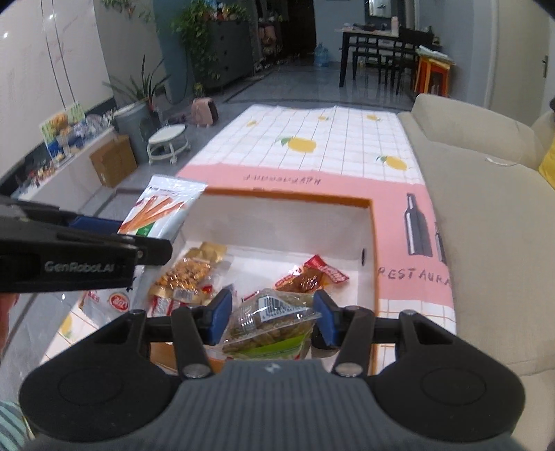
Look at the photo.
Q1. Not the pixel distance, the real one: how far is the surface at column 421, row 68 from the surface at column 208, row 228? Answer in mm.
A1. 2696 millimeters

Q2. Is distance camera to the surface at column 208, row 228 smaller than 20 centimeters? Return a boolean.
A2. False

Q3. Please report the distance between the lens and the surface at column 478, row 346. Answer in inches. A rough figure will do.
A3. 10 inches

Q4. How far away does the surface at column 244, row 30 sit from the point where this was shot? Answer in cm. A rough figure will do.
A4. 289 centimeters

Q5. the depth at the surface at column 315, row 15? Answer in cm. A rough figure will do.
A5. 345 centimeters

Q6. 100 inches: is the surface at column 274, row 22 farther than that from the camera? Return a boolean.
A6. True

